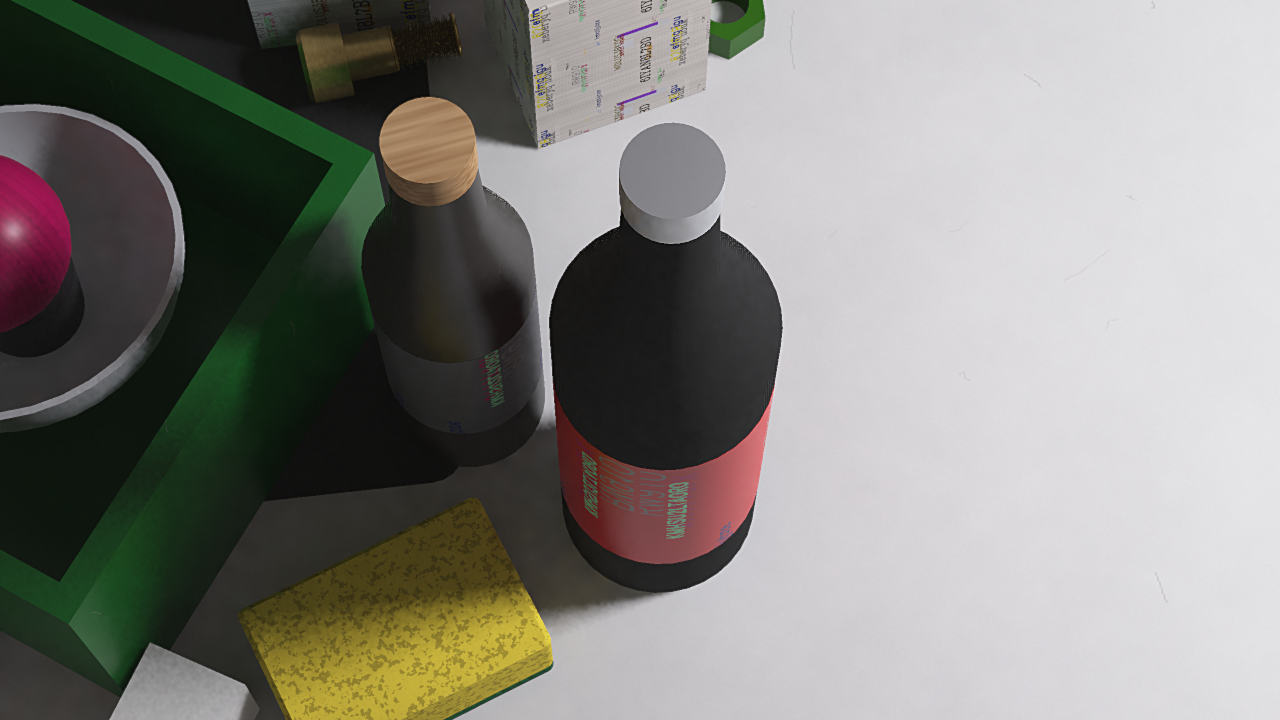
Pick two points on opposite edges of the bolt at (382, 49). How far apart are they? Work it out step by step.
Physical size: about 6.6 cm
Edge pixels: (303, 67), (458, 33)
Size in the image = sqrt((458 - 303)^2 + (67 - 33)^2) = 159 px
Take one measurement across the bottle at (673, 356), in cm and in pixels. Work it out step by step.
Physical size: about 7.3 cm
Edge pixels: (552, 365), (779, 350)
Size in the image = sqrt((779 - 552)^2 + (365 - 350)^2) = 227 px
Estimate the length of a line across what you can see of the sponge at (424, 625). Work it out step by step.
Physical size: about 10.0 cm
Edge pixels: (276, 698), (520, 579)
Size in the image = sqrt((520 - 276)^2 + (698 - 579)^2) = 271 px
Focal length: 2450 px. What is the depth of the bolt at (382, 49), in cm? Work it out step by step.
Distance = focal length * physical size / size in the image = 2450 * 6.6 / 159 = 101.7 cm
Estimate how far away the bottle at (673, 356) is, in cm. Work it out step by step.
Distance = focal length * physical size / size in the image = 2450 * 7.3 / 227 = 78.8 cm
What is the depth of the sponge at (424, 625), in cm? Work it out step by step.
Distance = focal length * physical size / size in the image = 2450 * 10.0 / 271 = 90.4 cm
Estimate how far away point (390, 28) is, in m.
1.015
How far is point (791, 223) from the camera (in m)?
1.013
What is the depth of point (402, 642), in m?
0.906
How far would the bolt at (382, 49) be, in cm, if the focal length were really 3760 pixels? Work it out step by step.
Distance = focal length * physical size / size in the image = 3760 * 6.6 / 159 = 156.1 cm
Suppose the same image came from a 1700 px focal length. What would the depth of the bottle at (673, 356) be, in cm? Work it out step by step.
Distance = focal length * physical size / size in the image = 1700 * 7.3 / 227 = 54.7 cm
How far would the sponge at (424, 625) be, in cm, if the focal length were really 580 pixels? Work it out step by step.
Distance = focal length * physical size / size in the image = 580 * 10.0 / 271 = 21.4 cm
